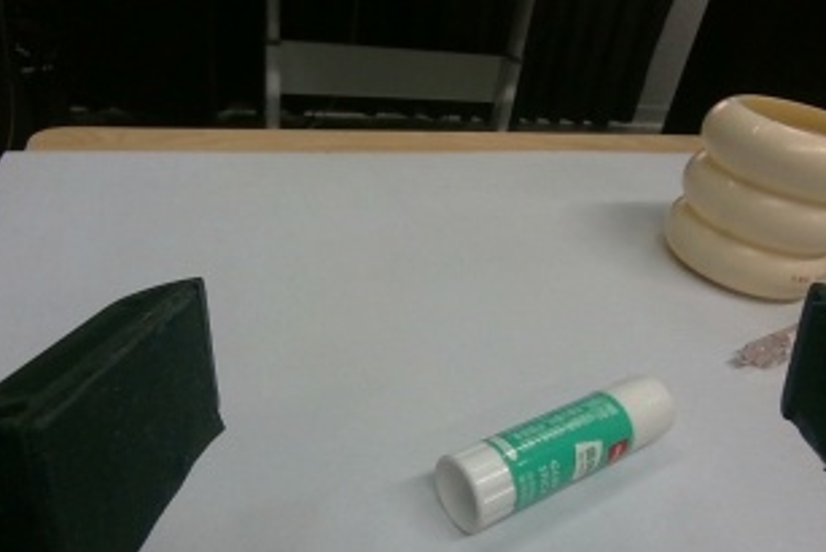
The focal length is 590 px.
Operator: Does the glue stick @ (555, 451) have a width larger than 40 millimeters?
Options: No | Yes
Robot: No
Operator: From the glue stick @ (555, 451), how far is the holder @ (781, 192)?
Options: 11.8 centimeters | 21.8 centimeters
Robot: 21.8 centimeters
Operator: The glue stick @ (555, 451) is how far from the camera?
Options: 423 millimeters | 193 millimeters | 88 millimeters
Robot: 193 millimeters
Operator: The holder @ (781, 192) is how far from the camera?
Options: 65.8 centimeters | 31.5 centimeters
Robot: 31.5 centimeters
